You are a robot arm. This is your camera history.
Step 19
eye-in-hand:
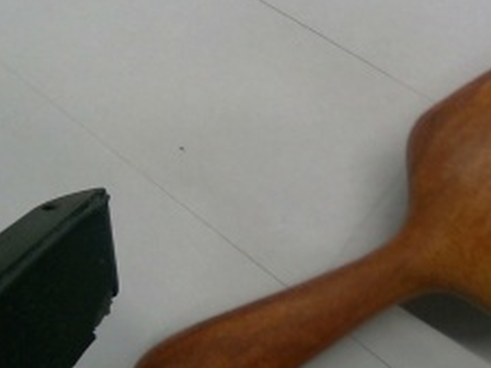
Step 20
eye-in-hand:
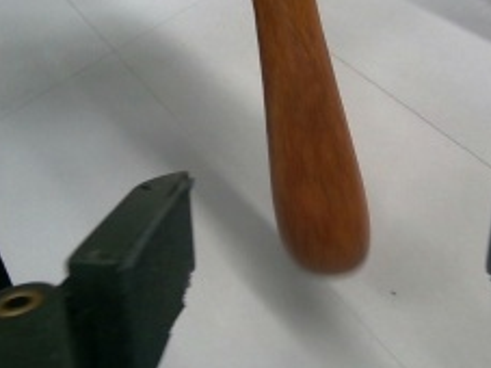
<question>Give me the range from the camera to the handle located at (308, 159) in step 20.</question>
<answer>15.5 centimeters</answer>
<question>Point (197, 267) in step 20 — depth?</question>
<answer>21.2 centimeters</answer>
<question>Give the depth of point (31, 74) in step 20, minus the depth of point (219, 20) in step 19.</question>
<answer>10.6 centimeters</answer>
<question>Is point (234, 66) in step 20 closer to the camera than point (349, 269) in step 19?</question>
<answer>no</answer>
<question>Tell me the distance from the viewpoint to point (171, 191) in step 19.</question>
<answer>18.8 centimeters</answer>
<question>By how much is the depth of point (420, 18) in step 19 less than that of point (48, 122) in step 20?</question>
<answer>9.3 centimeters</answer>
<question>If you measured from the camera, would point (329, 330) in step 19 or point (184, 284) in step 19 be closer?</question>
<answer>point (329, 330) in step 19</answer>
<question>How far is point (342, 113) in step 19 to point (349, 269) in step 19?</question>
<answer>7.1 centimeters</answer>
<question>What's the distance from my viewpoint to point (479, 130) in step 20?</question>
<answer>21.5 centimeters</answer>
